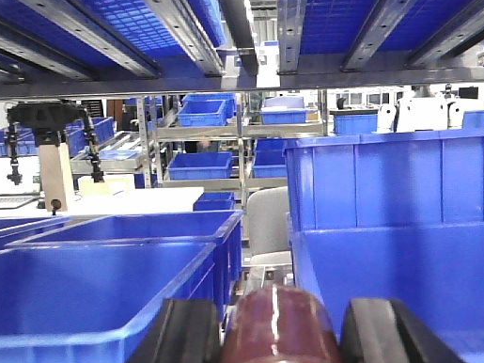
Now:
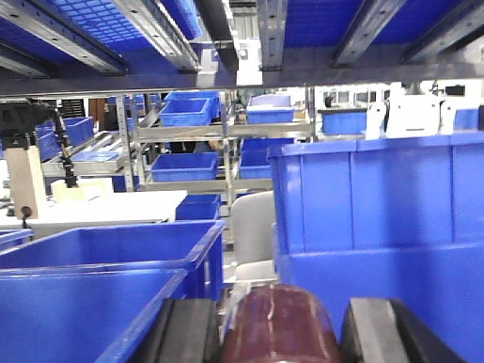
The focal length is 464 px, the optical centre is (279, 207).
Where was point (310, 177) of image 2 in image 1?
[321, 166]
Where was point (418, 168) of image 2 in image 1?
[413, 159]
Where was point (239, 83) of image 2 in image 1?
[258, 85]
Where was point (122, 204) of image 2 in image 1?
[144, 199]
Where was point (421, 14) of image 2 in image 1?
[420, 26]
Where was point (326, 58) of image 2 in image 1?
[337, 64]
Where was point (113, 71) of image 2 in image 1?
[148, 74]
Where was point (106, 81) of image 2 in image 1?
[141, 84]
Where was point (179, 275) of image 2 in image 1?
[209, 248]
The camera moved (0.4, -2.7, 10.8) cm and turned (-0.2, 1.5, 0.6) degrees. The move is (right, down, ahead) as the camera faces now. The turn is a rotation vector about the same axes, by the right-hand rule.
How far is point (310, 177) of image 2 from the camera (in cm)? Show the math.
Match in image 1: (321, 166)
Lens distortion: small
Corrected for the turn = (321, 166) rotated by (0.2, -1.5, -0.6) degrees = (308, 164)
Parallax in y = 164 - 177 = -13 px
Pixels from centre = 164 - 207 = -43 px
Depth = (focal length × move down - pixels from centre × move ahead) / parallax = (464 × (-2.7) - (-43) × 10.8) / (-13) = (-1252.8 - (-464.4)) / (-13) = -788.4 / (-13) = 60.6 cm
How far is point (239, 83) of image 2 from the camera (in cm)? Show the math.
Match in image 1: (258, 85)
Lens distortion: small
Corrected for the turn = (258, 85) rotated by (0.2, -1.5, -0.6) degrees = (244, 83)
Parallax in x = 244 - 239 = 5 px, too small to triangulate
Depth by eye ≈ 93.7 cm
